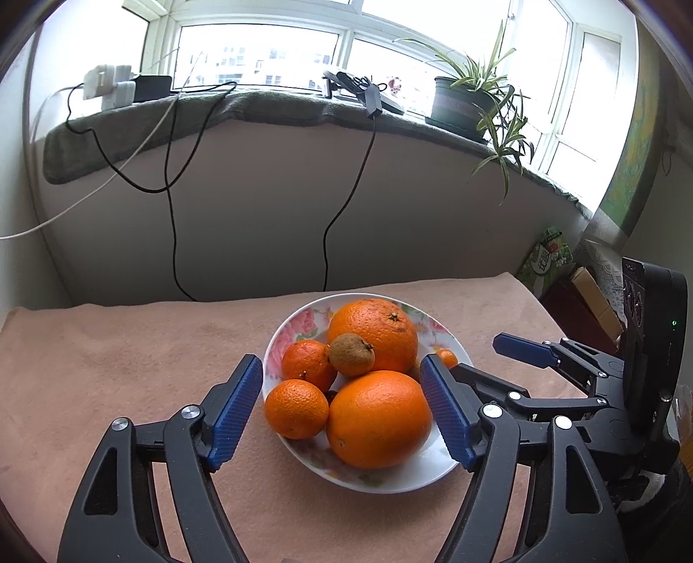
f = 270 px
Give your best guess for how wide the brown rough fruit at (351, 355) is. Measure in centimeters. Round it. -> 3 cm
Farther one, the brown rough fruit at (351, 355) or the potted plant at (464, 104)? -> the potted plant
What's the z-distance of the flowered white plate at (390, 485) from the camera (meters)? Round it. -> 0.13 m
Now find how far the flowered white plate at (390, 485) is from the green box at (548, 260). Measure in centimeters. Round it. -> 81 cm
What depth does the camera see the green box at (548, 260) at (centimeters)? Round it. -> 63 cm
